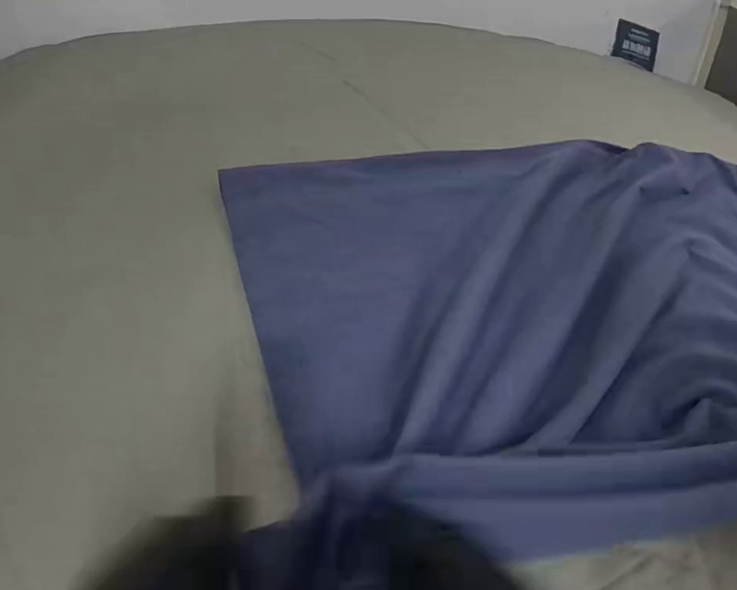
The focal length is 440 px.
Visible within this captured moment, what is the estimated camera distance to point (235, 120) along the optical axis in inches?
15.98

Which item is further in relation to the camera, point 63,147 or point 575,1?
point 575,1

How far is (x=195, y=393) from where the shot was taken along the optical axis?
199 mm

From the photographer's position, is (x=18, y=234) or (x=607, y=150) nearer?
(x=18, y=234)

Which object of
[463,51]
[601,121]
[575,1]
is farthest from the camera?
[575,1]

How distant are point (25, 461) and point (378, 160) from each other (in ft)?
1.03

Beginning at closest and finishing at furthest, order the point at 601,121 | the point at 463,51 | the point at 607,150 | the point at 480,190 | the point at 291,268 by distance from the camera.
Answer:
the point at 291,268
the point at 480,190
the point at 607,150
the point at 601,121
the point at 463,51

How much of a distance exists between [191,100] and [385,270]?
0.35 metres

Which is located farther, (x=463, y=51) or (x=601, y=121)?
(x=463, y=51)

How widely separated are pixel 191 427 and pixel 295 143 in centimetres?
27.3

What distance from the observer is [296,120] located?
41.1 cm

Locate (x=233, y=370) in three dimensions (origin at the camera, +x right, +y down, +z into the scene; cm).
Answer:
(-6.7, 3.8, 21.0)

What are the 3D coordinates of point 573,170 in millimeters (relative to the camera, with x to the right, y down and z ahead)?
(163, -99, 319)

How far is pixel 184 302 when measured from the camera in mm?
236

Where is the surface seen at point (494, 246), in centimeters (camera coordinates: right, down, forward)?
(7.4, -2.9, 25.1)

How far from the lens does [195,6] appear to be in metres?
0.83

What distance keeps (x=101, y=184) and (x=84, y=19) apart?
85.8cm

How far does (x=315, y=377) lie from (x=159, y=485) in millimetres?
90

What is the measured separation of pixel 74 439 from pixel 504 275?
239 mm

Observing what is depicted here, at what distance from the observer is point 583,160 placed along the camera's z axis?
0.33m

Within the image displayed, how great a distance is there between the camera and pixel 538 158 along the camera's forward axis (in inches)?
12.84

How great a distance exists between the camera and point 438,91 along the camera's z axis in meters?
0.51

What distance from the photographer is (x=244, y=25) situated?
0.79m
